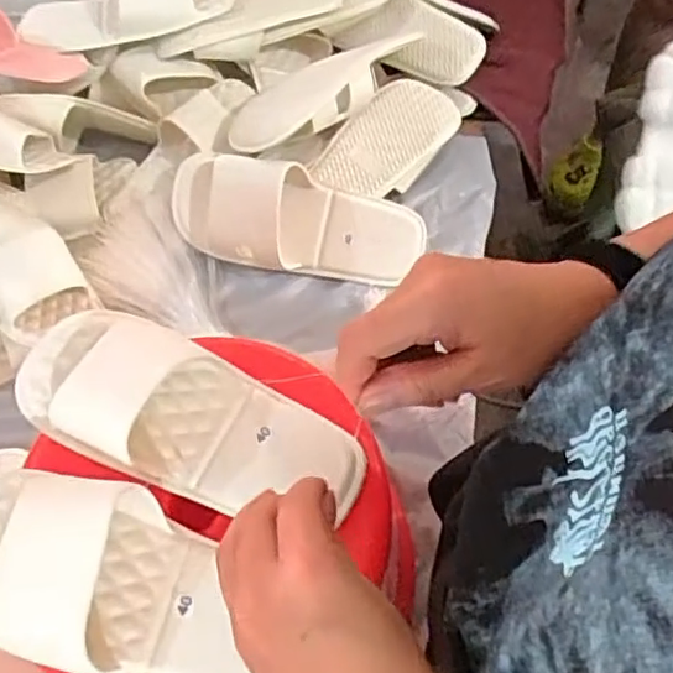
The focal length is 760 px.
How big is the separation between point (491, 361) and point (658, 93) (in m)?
0.659

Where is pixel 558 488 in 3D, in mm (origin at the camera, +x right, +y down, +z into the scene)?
(90, 61, 314)

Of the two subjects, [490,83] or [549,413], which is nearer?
[549,413]

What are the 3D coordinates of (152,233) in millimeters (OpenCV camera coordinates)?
(-211, -119, 860)

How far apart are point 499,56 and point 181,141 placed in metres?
0.416

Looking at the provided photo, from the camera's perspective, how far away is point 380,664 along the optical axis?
0.960ft

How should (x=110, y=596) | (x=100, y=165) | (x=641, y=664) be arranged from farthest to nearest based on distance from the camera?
1. (x=100, y=165)
2. (x=110, y=596)
3. (x=641, y=664)

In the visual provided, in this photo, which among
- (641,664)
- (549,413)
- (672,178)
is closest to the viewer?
(641,664)

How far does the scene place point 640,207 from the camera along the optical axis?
89.2 centimetres

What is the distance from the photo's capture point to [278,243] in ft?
2.732

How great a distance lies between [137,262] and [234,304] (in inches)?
4.55

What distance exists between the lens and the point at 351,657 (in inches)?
11.51

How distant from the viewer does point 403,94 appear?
0.882 metres

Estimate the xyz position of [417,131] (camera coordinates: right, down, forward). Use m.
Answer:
(0.093, -0.237, 0.866)

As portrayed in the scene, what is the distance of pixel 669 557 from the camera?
0.214m

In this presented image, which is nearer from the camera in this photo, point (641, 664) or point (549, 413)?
point (641, 664)

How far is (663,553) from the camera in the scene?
0.711 feet

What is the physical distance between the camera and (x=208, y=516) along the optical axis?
0.485 m

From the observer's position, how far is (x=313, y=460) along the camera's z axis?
1.594 ft

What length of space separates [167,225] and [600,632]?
0.730 m

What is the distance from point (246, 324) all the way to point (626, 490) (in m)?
0.617

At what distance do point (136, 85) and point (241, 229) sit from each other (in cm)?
27.7
